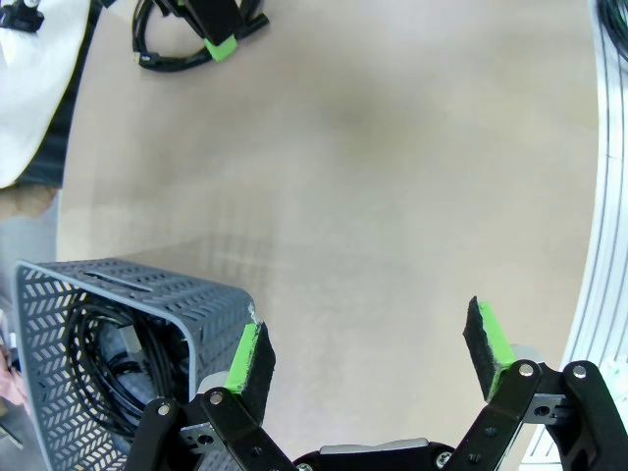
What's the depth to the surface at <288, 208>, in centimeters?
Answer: Around 31.7 cm
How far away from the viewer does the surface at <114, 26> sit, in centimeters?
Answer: Around 34.8 cm
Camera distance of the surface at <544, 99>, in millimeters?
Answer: Around 259 mm
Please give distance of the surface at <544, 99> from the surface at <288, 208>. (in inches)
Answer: Around 10.2 in
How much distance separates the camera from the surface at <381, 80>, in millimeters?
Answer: Around 290 mm
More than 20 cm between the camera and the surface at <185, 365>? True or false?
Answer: True
